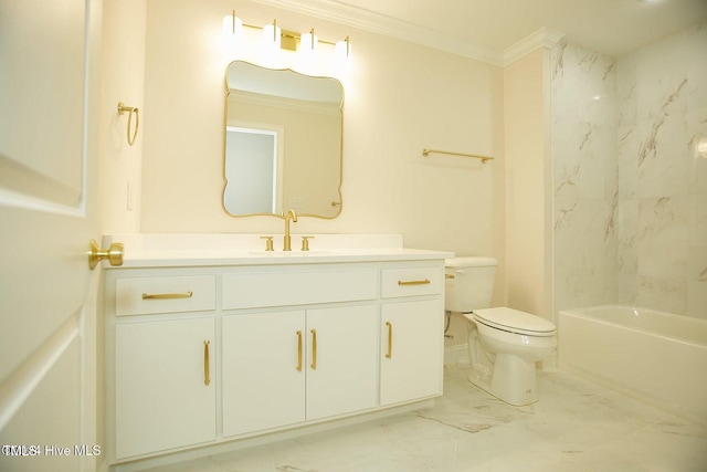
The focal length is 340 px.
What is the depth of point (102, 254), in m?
0.622
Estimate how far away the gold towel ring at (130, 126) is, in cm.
139.5
